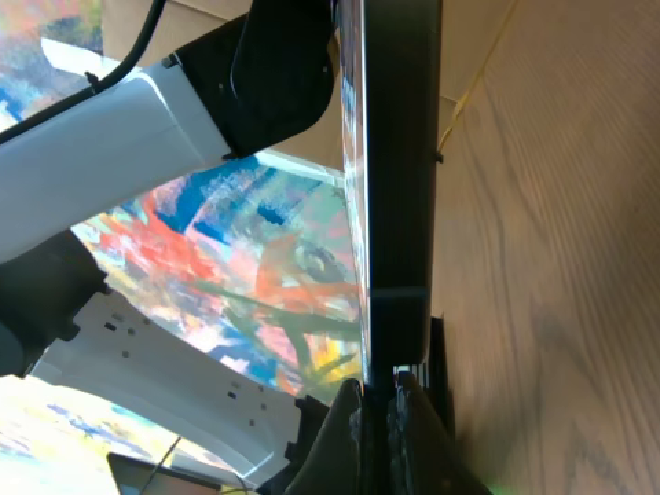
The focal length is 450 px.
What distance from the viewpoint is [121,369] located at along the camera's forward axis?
0.318 metres

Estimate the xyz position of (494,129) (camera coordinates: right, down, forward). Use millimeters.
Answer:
(211, -151, 555)

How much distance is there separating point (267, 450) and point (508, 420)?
7.49 inches

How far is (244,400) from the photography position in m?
0.353

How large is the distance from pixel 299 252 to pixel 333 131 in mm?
311

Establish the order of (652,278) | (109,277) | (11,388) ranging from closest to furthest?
(652,278), (109,277), (11,388)

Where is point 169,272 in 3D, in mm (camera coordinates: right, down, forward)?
(-381, 61, 1102)

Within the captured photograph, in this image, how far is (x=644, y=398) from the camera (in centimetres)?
22.4

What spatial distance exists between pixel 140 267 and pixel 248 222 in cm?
32.8

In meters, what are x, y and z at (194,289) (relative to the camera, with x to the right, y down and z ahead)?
(-0.330, 0.103, 1.128)

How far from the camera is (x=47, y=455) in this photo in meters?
1.879

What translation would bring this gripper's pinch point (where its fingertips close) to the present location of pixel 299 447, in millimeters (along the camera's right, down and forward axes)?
(-31, 125, 264)

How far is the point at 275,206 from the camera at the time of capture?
0.930 metres

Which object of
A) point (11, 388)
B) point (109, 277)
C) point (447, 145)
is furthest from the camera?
point (11, 388)

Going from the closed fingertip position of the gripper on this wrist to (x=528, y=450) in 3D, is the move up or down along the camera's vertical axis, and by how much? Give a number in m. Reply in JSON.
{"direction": "down", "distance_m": 0.111}

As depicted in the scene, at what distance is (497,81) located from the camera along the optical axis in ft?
1.950

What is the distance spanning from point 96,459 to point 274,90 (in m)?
2.086

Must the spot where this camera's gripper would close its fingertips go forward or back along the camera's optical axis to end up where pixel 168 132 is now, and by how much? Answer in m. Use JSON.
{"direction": "forward", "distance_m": 0.139}

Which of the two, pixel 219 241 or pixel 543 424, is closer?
pixel 543 424

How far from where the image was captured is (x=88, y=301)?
322 mm

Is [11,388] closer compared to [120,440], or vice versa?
[11,388]

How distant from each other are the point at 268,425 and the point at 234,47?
273mm

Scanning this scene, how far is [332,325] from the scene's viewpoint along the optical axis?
3.769 ft

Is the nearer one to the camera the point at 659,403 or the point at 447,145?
the point at 659,403

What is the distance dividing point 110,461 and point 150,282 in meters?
0.693

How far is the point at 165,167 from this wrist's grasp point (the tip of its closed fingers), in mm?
194

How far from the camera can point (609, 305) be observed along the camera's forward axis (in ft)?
0.881
